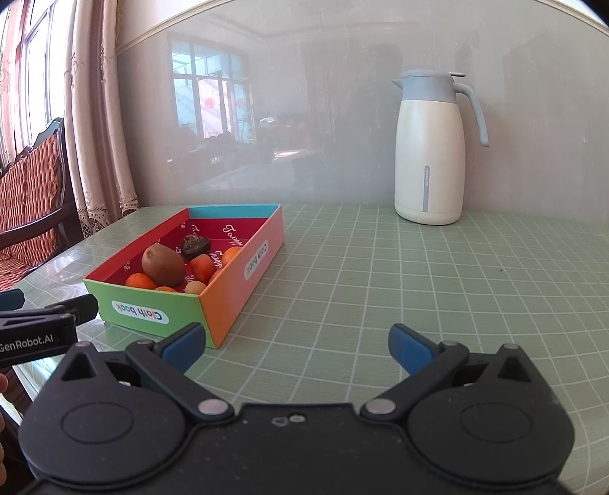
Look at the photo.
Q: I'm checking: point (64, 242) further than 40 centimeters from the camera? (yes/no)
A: yes
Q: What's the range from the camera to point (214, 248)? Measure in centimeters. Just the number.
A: 41.6
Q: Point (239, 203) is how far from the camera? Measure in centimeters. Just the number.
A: 68.0
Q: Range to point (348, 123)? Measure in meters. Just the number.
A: 0.525
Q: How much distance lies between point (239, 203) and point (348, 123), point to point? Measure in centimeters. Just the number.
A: 32.3
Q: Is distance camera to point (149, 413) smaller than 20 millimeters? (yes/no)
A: no
